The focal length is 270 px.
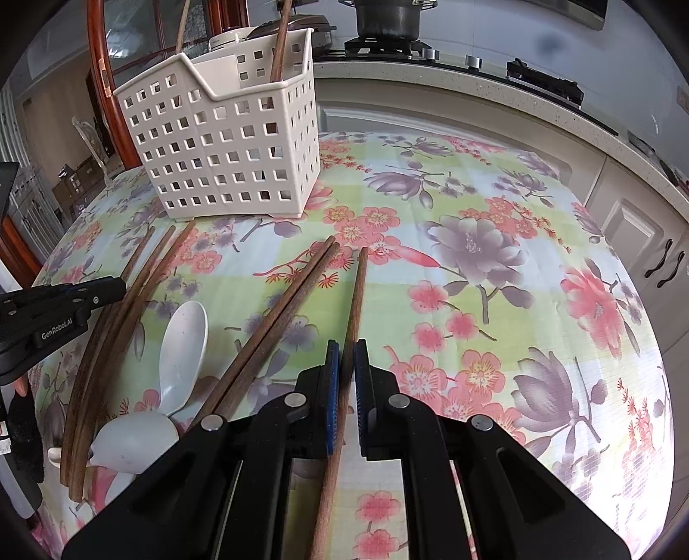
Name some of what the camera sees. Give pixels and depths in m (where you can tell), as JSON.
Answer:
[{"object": "stove", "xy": [387, 46]}, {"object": "holder", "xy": [224, 150], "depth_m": 0.156}]

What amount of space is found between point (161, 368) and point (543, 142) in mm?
612

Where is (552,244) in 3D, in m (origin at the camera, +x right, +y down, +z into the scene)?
(0.182, -0.036, 0.181)

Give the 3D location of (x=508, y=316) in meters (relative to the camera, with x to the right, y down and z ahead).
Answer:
(0.099, 0.019, 0.141)

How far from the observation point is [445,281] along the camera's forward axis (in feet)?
0.524

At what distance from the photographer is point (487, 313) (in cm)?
14.3

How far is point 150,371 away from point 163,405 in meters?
0.028

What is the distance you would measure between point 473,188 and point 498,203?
3.0cm

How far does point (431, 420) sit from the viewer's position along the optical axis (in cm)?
6.8

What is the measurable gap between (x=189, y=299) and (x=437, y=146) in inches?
12.85

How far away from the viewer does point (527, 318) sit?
139 mm

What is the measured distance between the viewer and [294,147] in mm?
158

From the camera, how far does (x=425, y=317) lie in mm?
144

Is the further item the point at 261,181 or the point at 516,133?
the point at 516,133

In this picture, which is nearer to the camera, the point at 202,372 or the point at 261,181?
the point at 202,372

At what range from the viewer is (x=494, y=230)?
0.190 m

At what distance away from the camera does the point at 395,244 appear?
0.182 m
